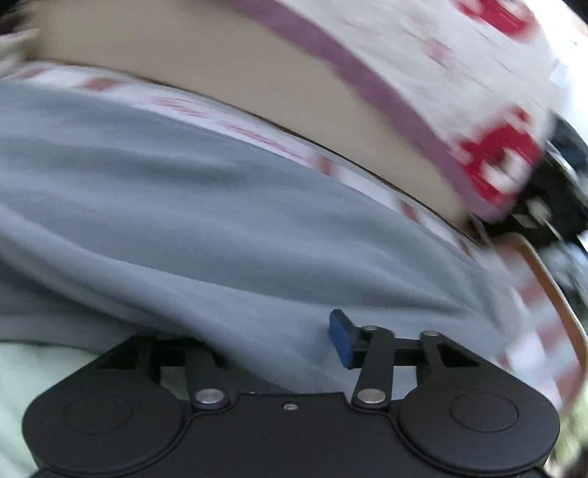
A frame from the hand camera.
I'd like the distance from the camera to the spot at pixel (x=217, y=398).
Looks like 0.054 meters.
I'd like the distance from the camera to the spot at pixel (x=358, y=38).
Looks like 0.319 meters.
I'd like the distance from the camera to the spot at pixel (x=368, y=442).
Looks like 0.041 meters.
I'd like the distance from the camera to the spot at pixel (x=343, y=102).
Looks like 0.409 meters.
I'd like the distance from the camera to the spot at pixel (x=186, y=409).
Looks like 0.052 meters.
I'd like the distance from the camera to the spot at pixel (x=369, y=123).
Looks like 0.432 meters.
